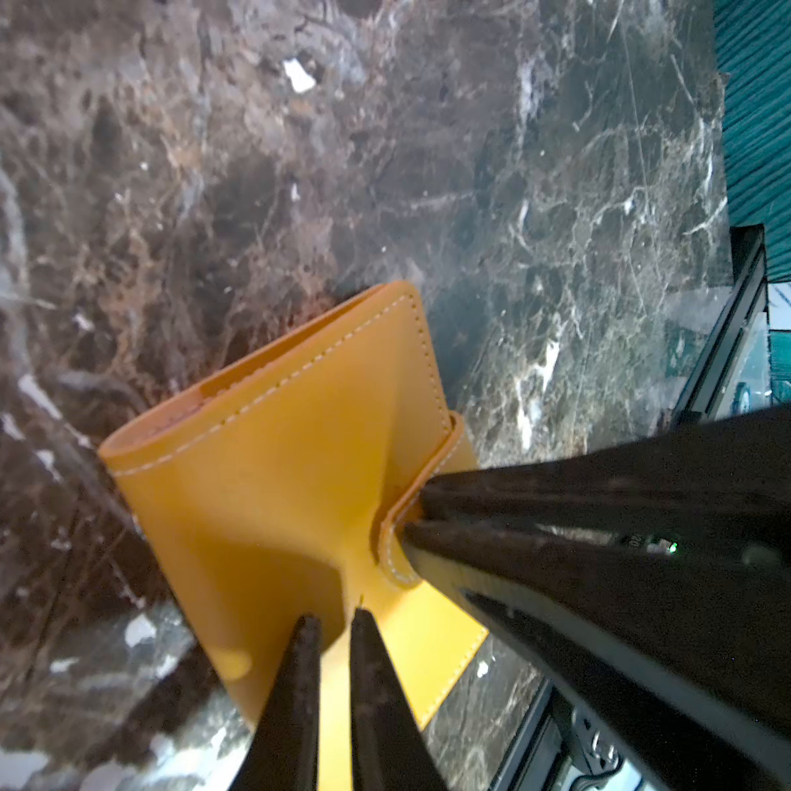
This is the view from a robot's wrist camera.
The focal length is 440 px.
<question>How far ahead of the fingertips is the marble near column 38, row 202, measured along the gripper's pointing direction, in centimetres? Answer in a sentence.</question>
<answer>The approach-axis offset between the TCP and the marble near column 38, row 202 is 1.7cm.</answer>
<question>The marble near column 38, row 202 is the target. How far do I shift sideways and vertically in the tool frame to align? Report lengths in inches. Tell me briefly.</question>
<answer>You'd move 1.9in left and 3.1in up.</answer>
